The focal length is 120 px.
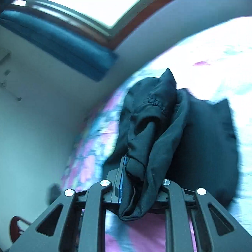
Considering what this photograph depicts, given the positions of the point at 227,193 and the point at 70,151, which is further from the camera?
the point at 70,151

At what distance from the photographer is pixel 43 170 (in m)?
0.92

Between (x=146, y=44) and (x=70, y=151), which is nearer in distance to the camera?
(x=146, y=44)

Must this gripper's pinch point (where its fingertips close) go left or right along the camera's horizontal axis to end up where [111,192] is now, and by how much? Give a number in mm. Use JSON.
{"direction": "left", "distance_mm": 23}

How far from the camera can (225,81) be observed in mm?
174

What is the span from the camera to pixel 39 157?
0.92 m

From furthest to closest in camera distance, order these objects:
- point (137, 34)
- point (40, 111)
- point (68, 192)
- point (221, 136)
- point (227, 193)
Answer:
point (40, 111)
point (137, 34)
point (221, 136)
point (227, 193)
point (68, 192)

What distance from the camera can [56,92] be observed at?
108.5 cm

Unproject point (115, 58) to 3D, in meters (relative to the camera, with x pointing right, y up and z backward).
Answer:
(-0.077, 0.440, -0.679)

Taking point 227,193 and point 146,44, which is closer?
point 227,193

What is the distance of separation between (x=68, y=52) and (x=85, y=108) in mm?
718

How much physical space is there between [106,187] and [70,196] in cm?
2.7

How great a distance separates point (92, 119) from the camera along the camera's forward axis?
997mm

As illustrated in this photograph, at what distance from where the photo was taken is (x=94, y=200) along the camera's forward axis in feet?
0.20

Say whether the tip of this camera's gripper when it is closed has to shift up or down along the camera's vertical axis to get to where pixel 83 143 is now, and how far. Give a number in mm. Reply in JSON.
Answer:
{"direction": "down", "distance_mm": 91}

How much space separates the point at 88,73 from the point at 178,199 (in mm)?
813

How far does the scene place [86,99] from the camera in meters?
1.12

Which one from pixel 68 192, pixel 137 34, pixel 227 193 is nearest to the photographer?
pixel 68 192

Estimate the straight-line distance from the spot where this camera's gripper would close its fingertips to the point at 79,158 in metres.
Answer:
0.74

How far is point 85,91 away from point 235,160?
1125 mm

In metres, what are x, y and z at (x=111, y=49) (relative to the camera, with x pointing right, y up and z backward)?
(-0.107, 0.504, -0.665)

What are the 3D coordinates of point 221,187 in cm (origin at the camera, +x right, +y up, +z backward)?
(12.1, -7.9, -9.9)

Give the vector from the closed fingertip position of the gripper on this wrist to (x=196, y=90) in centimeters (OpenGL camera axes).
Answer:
(15.2, 12.8, -10.9)

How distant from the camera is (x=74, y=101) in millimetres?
1170

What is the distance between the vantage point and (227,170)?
0.350 ft

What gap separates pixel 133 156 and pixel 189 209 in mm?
61

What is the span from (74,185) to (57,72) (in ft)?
3.06
